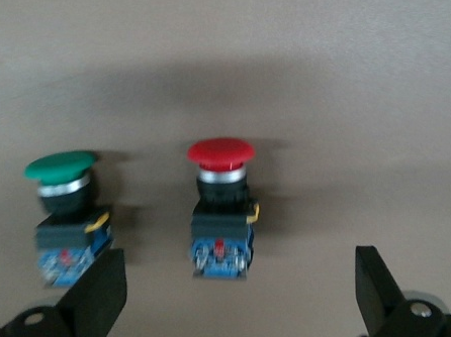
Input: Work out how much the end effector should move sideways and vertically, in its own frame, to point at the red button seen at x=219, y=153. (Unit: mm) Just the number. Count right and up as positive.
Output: [-15, +30]
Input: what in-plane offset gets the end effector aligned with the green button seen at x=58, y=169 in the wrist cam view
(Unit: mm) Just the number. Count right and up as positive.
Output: [-109, +20]
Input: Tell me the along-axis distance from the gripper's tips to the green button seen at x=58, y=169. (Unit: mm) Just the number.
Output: 64
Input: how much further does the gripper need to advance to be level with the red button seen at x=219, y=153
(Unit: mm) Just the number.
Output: 61
